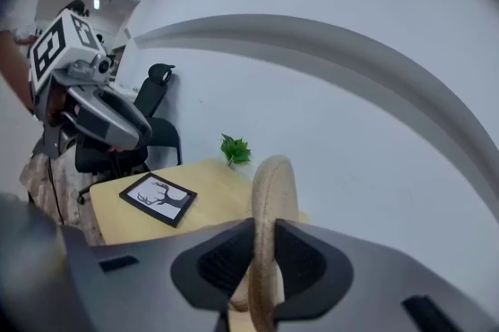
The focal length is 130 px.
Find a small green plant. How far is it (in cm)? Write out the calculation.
Location: (237, 153)
Edges: (233, 138), (238, 163)
Span in pixels = √((238 − 233)² + (163 − 138)²) = 25 px
True span ≈ 13.0 cm
Distance from the camera = focal length × true span / span in pixels = 130 × 13.0 / 25 = 67.6 cm
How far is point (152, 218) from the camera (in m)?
0.292
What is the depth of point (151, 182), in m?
0.390
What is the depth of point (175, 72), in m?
0.936
